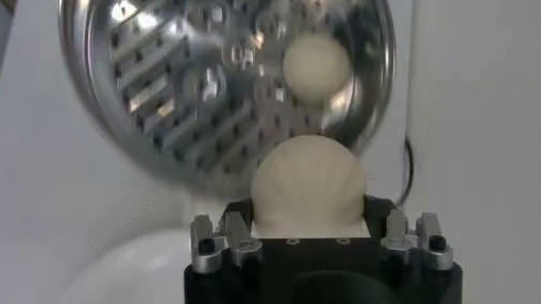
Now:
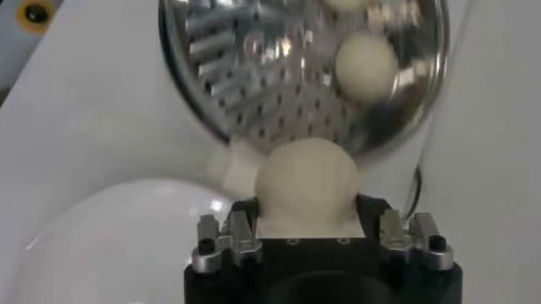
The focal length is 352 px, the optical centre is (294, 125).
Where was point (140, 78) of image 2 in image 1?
[100, 139]
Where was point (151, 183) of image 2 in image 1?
[141, 241]
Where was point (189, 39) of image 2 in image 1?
[125, 99]
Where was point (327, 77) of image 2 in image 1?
[280, 90]
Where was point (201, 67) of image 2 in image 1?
[145, 123]
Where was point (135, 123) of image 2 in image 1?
[109, 186]
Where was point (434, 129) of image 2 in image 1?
[414, 97]
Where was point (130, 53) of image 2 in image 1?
[82, 118]
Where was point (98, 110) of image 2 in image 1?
[67, 184]
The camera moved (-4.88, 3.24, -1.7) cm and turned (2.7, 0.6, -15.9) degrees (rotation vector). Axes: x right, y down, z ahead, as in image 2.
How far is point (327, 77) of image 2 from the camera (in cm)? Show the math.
In image 1: (280, 90)
Lens distortion: small
Without the rotation = (280, 90) rotated by (-2.7, -0.6, 15.9) degrees = (284, 103)
Disparity in x = 284 - 327 = -43 px
Pixels from centre = 284 - 294 = -10 px
Depth = (focal length · move right - pixels from centre · move ahead) / disparity = (352 · (-4.88) - (-10) · (-1.7)) / (-43) = (-1717.76 - 17) / (-43) = -1734.76 / (-43) = 40.3 cm
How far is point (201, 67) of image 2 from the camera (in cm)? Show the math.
In image 1: (145, 123)
Lens distortion: small
Without the rotation = (145, 123) rotated by (-2.7, -0.6, 15.9) degrees = (145, 98)
Disparity in x = 145 - 201 = -56 px
Pixels from centre = 145 - 294 = -149 px
Depth = (focal length · move right - pixels from centre · move ahead) / disparity = (352 · (-4.88) - (-149) · (-1.7)) / (-56) = (-1717.76 - 253.3) / (-56) = -1971.06 / (-56) = 35.2 cm
